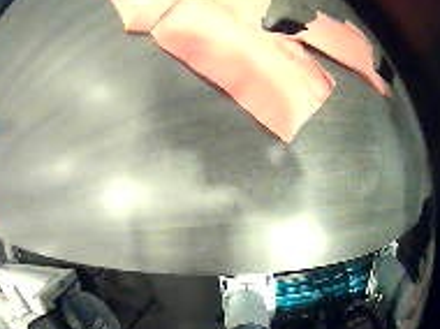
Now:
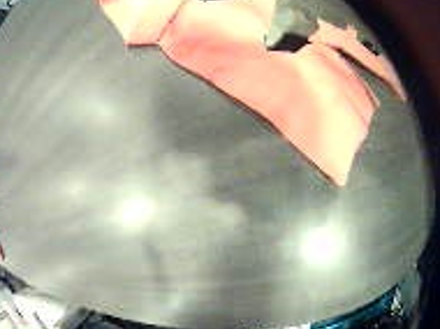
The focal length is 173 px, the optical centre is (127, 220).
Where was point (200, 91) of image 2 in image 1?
[177, 75]
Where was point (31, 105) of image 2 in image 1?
[34, 76]
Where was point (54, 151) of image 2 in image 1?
[51, 117]
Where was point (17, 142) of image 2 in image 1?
[16, 109]
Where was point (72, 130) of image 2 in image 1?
[70, 99]
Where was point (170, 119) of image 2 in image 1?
[151, 95]
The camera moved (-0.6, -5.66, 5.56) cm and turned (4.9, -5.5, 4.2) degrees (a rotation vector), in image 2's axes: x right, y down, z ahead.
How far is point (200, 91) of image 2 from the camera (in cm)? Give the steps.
Match in image 1: (177, 75)
Lens distortion: too large to triangulate
Depth by eye ≈ 17.0 cm
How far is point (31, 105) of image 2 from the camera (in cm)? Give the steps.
Match in image 1: (34, 76)
Lens distortion: too large to triangulate
Depth by eye ≈ 34.4 cm
